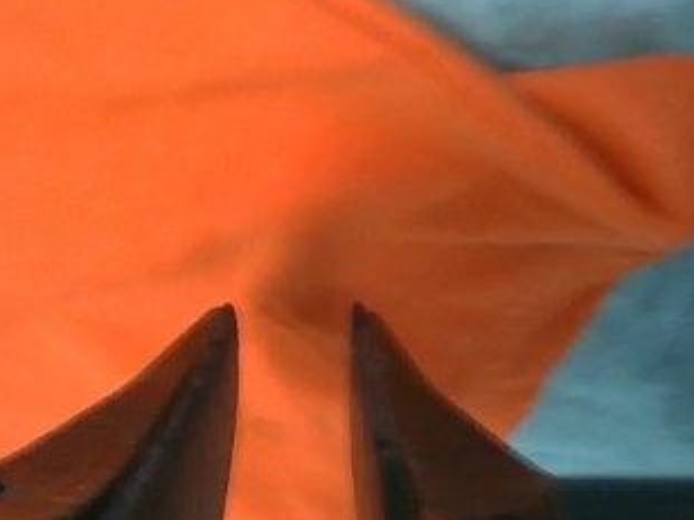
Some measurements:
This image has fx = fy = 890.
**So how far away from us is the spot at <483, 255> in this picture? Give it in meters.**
0.153

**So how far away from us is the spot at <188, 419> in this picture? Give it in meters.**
0.101

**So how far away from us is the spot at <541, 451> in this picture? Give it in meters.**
0.186

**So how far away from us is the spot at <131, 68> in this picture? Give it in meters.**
0.135

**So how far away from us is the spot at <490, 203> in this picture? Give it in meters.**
0.145

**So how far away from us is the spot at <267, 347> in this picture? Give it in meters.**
0.164

